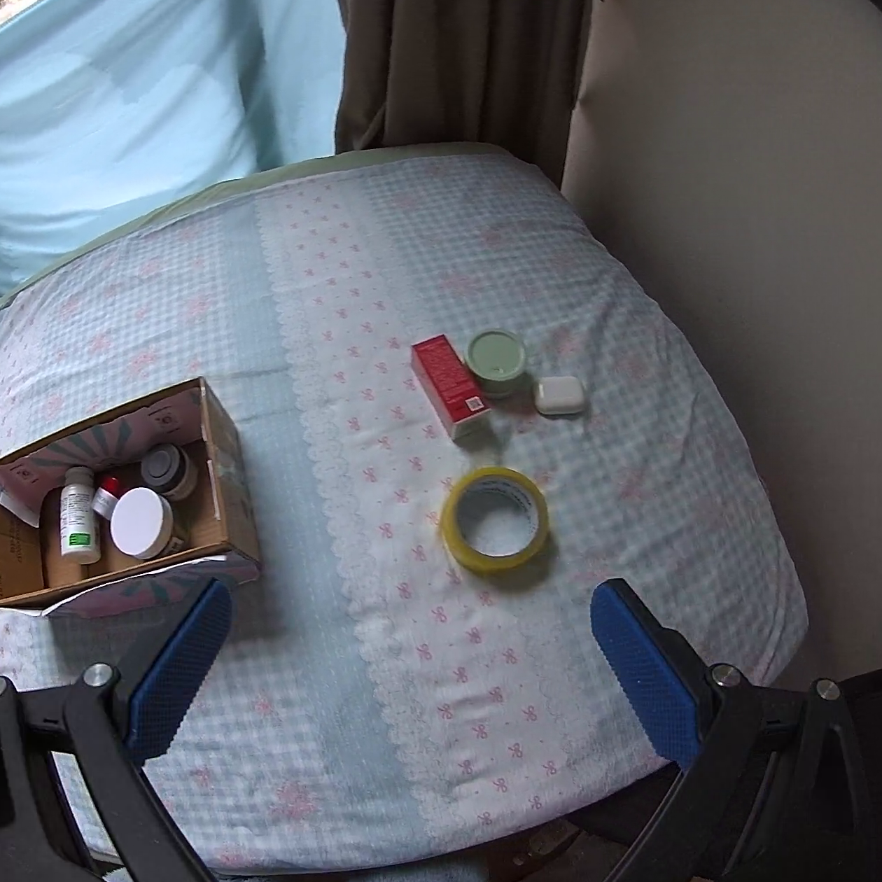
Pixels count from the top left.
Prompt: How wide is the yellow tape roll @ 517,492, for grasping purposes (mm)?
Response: 101 mm.

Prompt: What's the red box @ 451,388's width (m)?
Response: 0.049 m.

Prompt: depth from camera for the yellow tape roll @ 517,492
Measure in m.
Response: 0.404 m.

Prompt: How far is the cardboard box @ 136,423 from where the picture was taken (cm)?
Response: 37.3 cm.

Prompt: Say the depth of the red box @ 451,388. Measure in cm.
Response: 42.7 cm.

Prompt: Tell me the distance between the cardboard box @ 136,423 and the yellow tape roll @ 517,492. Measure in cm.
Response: 38.9 cm.

